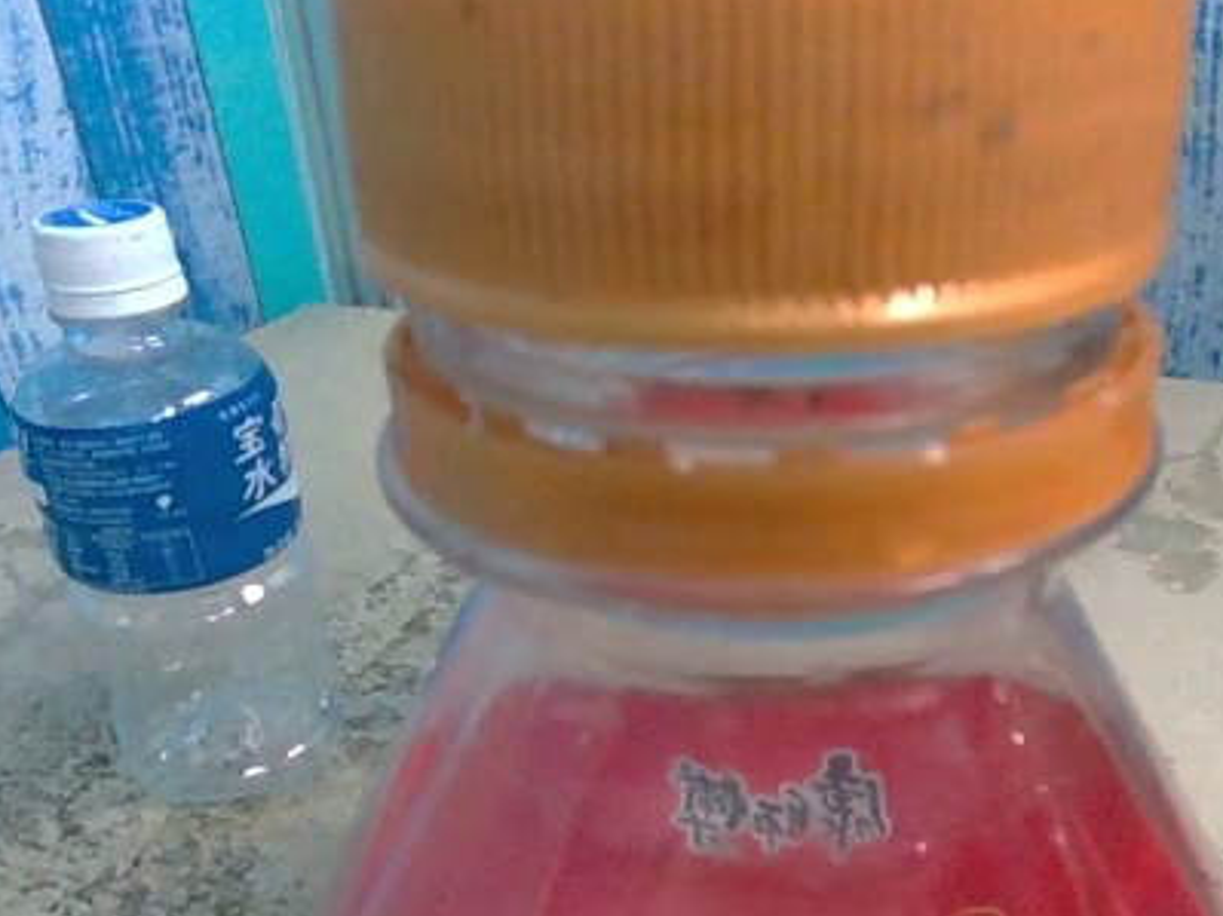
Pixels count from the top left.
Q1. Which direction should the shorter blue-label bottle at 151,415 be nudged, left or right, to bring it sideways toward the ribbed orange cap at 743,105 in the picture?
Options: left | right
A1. right

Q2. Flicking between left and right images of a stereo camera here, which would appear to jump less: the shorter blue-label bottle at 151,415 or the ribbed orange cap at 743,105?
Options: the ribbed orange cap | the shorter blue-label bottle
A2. the shorter blue-label bottle

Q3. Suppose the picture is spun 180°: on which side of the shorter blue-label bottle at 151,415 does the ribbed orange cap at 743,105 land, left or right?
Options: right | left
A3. left

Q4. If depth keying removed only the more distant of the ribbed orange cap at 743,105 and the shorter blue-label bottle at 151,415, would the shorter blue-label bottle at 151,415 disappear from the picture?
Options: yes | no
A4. yes

